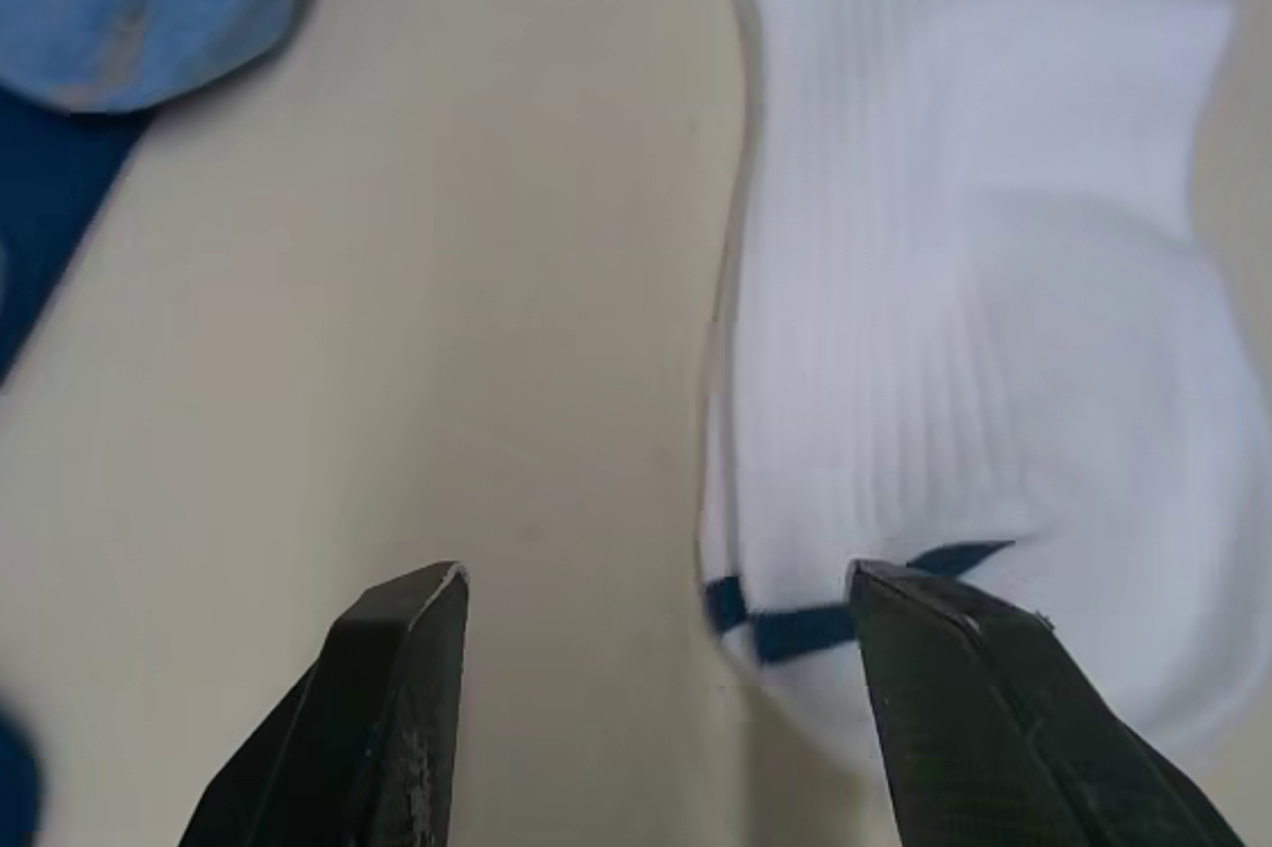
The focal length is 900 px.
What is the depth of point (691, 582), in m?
0.14
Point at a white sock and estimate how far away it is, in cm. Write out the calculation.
Position in the image: (980, 350)
Opposite edges: (716, 366), (1248, 366)
Size in pixels = 1248 - 716 = 532 px
True size ≈ 8.3 cm
Distance from the camera = focal length * true size / size in pixels = 900 * 8.3 / 532 = 14.0 cm
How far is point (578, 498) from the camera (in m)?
0.15
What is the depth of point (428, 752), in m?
0.08
